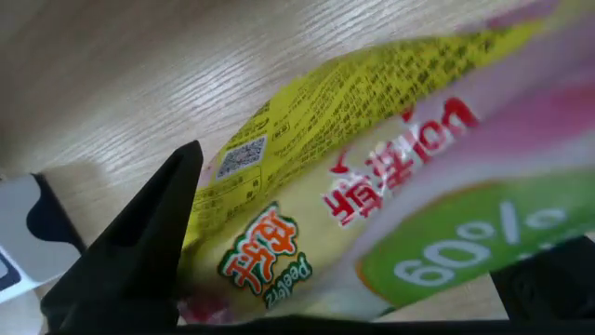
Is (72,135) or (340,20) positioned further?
(72,135)

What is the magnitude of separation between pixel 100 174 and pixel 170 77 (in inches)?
4.89

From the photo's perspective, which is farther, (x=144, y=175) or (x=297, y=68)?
(x=144, y=175)

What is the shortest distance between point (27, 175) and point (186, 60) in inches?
8.72

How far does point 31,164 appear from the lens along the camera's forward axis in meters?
0.311

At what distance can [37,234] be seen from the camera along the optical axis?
0.974 ft

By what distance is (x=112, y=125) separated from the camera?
0.271 meters

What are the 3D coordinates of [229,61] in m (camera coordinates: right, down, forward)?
(-0.051, -0.080, 0.229)

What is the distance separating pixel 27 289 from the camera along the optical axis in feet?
0.928

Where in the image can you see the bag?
(373, 186)

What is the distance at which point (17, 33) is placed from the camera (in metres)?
0.278

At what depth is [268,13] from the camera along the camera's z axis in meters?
0.213

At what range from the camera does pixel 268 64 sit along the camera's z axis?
221mm

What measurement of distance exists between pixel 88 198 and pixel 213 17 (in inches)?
8.54

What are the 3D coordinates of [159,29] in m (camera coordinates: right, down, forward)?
(-0.108, -0.109, 0.237)

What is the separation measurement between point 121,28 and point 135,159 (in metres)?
0.110

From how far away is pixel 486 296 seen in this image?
0.718 ft

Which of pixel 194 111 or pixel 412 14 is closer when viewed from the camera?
pixel 412 14
